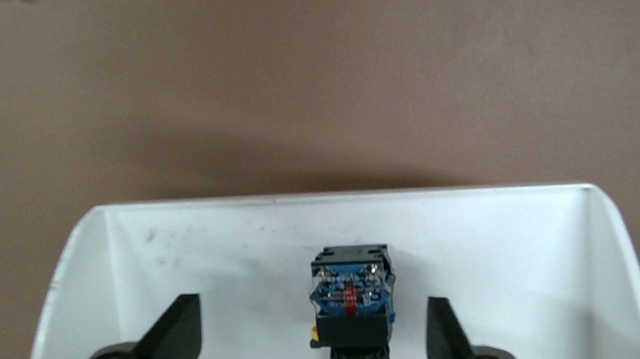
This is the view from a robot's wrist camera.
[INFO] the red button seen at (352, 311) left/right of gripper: Right.
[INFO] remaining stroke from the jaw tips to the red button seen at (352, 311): 1.0 inches.
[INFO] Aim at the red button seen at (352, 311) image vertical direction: Down.
